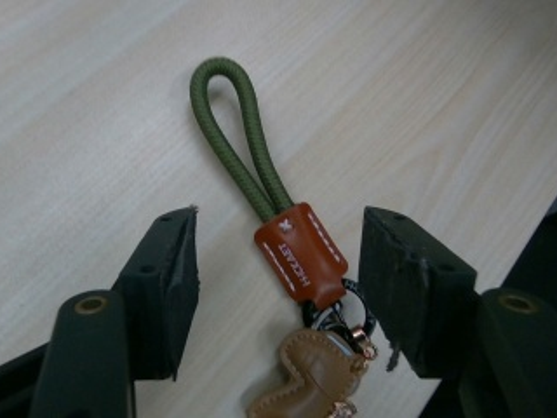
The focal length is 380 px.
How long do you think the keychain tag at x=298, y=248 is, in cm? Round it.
I make the keychain tag at x=298, y=248 about 4 centimeters.
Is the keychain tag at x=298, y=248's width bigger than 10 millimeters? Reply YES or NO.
YES
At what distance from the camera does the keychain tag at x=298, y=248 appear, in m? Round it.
It's 0.14 meters away.
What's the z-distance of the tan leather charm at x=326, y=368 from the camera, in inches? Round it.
Its depth is about 5 inches.
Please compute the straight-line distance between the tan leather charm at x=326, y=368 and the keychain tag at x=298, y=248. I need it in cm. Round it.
Best guess: 4 centimeters.
